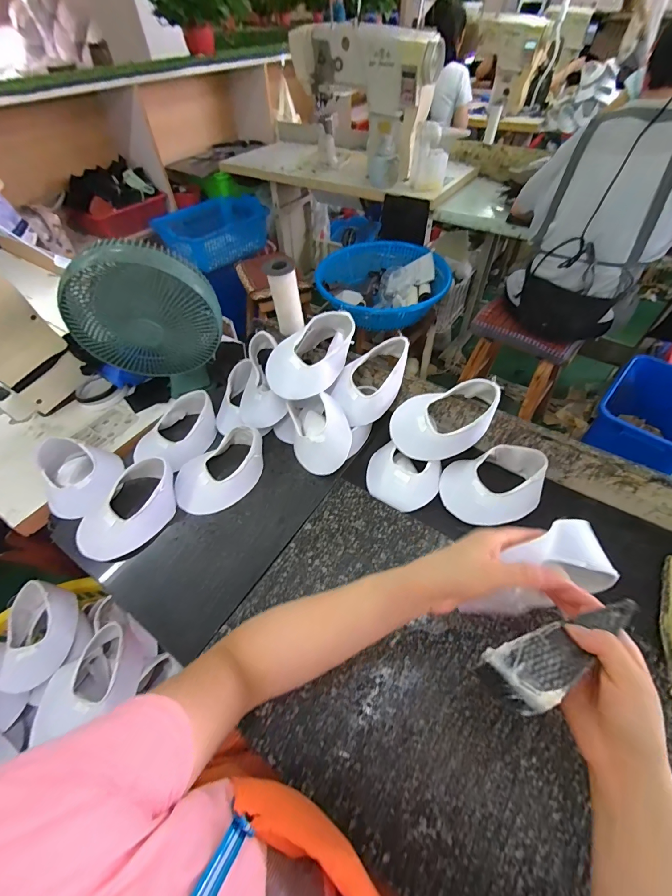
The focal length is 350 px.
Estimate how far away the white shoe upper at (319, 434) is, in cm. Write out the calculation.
Opposite edges: (321, 393), (320, 476)
Actual size across the line of sight ≈ 14.5 cm
Apparent size = √((321 - 320)² + (476 - 393)²) = 83 px
Depth = focal length · actual size / apparent size = 350 · 14.5 / 83 = 61.1 cm
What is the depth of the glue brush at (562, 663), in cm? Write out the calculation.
Opposite edges: (489, 667), (637, 606)
Actual size across the line of sight ≈ 13.3 cm
Apparent size = √((637 - 489)² + (667 - 606)²) = 160 px
Depth = focal length · actual size / apparent size = 350 · 13.3 / 160 = 29.1 cm
